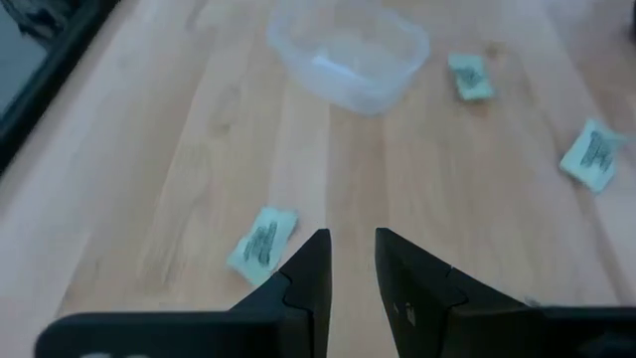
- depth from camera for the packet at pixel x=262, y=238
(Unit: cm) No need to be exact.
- 24 centimeters
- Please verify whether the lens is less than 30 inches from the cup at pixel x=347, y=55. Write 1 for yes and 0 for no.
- 1
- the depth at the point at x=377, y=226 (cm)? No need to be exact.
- 24 centimeters
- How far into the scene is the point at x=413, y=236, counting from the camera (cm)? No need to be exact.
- 23 centimeters
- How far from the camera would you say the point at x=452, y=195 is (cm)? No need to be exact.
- 25 centimeters
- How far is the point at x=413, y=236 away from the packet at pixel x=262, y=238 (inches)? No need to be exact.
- 4 inches
